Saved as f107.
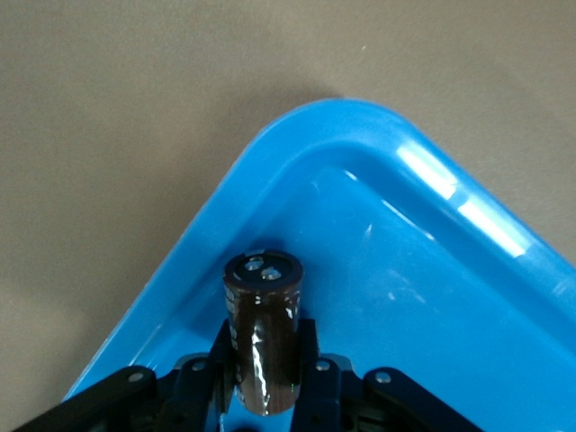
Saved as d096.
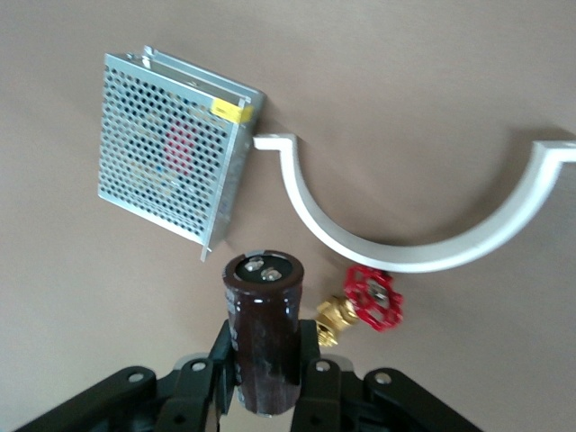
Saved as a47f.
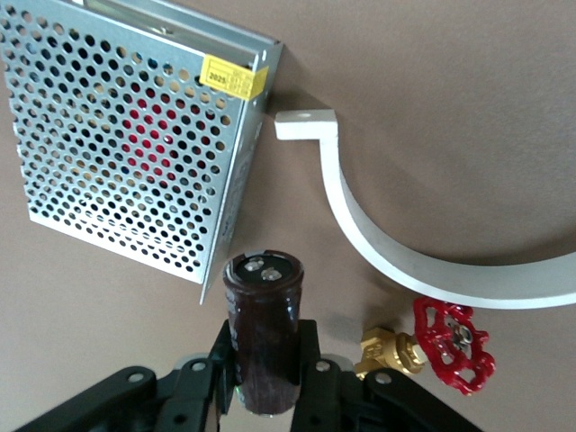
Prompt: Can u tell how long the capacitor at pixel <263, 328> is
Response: approximately 6.4 cm

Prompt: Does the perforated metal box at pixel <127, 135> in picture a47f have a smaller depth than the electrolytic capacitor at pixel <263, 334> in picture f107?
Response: no

